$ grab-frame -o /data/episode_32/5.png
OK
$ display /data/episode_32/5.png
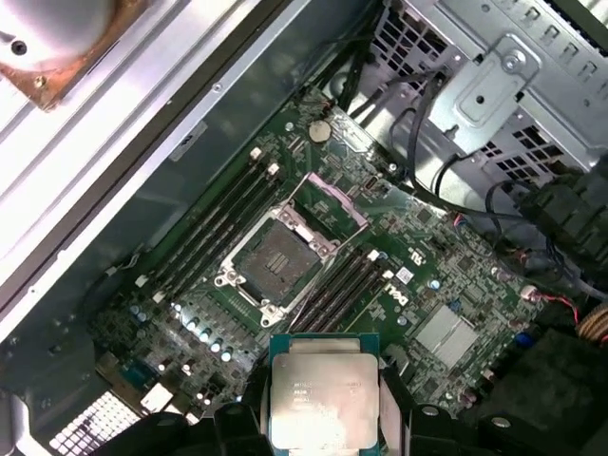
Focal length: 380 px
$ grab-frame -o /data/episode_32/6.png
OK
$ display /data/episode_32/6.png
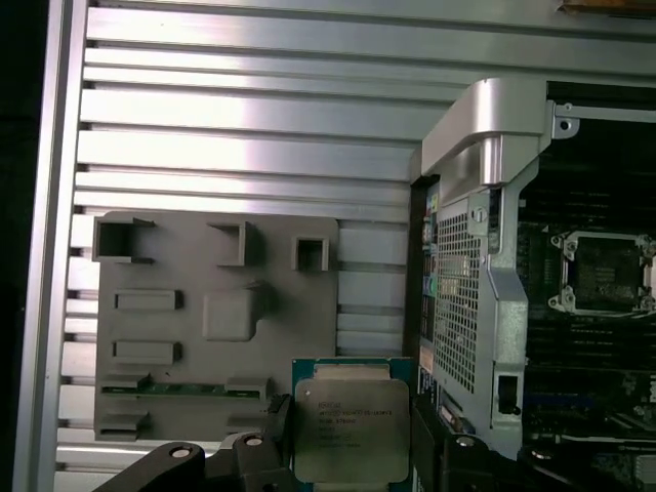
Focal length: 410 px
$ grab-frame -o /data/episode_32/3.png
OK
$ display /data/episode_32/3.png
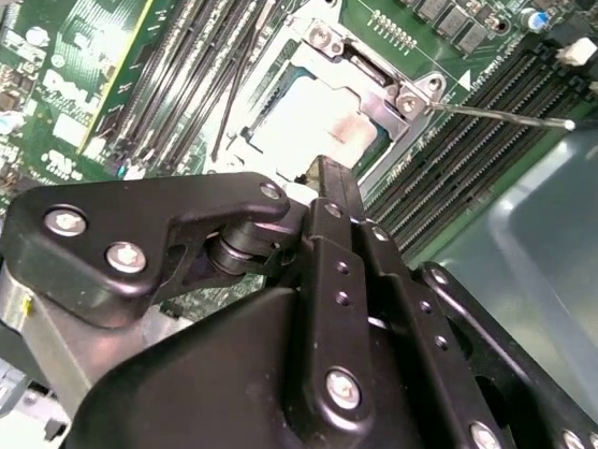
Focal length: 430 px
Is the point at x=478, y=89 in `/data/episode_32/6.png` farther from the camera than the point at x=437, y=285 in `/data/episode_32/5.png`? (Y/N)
N
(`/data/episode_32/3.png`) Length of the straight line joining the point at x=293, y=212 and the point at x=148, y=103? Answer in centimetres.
10.4 cm
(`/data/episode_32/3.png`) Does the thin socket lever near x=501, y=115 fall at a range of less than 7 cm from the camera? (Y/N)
N
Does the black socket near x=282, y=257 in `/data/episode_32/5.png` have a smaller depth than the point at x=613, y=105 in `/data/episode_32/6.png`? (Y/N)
N
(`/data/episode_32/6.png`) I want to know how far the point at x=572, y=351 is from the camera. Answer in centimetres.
36.0 cm
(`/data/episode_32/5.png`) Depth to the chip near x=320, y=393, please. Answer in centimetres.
14.9 cm
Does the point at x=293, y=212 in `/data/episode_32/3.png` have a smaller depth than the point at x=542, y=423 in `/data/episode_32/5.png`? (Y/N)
Y
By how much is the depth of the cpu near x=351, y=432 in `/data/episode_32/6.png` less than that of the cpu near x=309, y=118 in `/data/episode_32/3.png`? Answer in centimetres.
3.4 cm
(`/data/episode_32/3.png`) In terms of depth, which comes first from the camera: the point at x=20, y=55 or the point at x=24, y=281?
The point at x=24, y=281
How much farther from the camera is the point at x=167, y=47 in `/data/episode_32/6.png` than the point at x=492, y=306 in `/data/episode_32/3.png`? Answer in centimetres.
20.6 cm
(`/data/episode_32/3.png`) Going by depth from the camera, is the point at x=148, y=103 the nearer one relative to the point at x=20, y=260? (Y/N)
N
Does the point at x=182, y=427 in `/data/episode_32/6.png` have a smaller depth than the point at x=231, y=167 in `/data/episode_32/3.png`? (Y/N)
N
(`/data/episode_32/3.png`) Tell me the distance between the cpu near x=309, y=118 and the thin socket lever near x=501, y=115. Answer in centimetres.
7.7 cm
